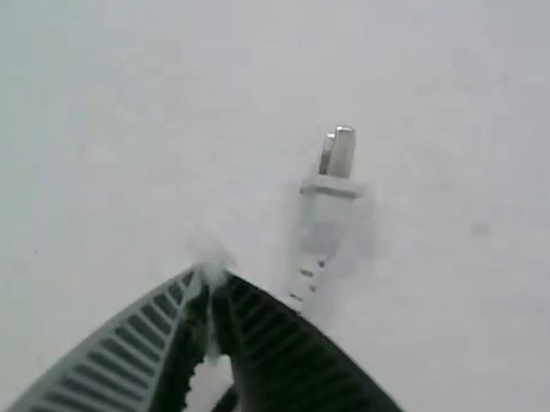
spatial distance the surface at (177, 37) to the surface at (171, 47) = 0.4 centimeters
viewer distance to the surface at (177, 37) = 17.9 centimeters
real distance the surface at (242, 25) to the surface at (253, 50) = 1.0 centimeters
